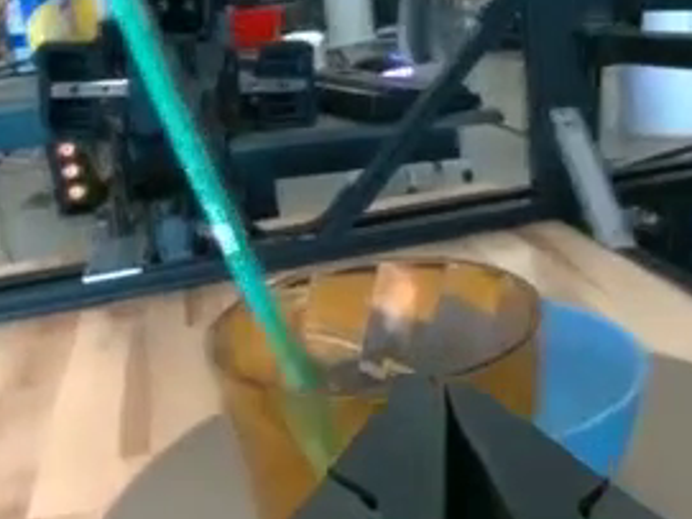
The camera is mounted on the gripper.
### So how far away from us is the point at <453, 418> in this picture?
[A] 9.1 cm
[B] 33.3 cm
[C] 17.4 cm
A

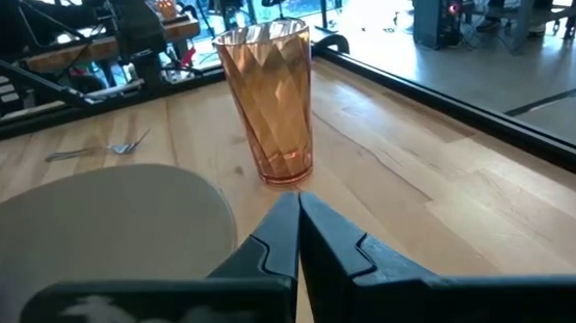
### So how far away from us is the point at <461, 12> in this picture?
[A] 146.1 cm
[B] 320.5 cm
B

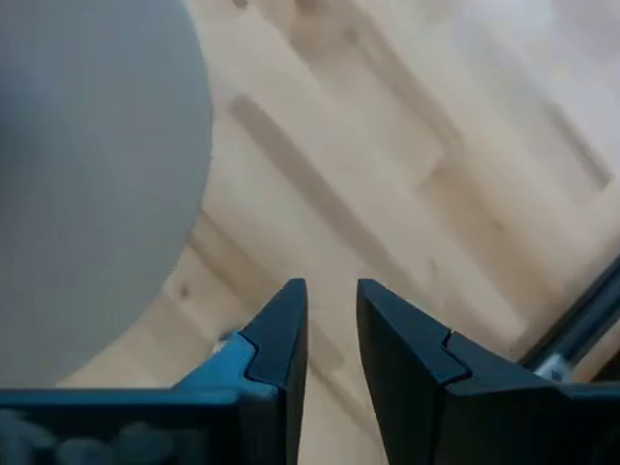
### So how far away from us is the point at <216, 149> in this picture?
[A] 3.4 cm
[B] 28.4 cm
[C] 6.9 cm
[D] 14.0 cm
B

